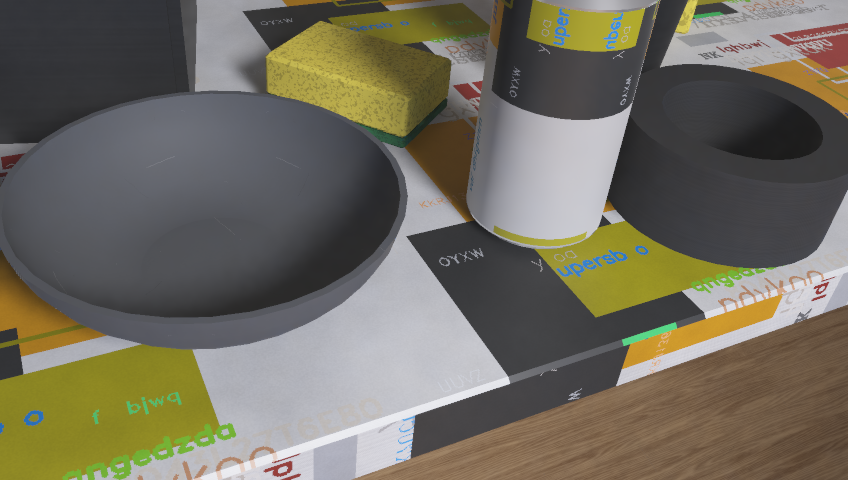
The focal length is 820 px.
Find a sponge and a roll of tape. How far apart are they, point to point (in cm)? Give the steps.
Sponge: at (362, 80), depth ≈ 43.1 cm
Roll of tape: at (724, 187), depth ≈ 35.9 cm
Difference in the image plane ≈ 17.5 cm
Depth difference = 43.1 − 35.9 = 7.2 cm
Straight-line distance = √(difference in the image plane² + depth difference²) = √(17.5² + 7.2²) = 18.9 cm
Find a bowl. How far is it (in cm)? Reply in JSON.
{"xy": [202, 217], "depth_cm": 37.2}
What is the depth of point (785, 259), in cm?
38.4
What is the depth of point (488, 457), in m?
1.05
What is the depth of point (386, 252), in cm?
30.7
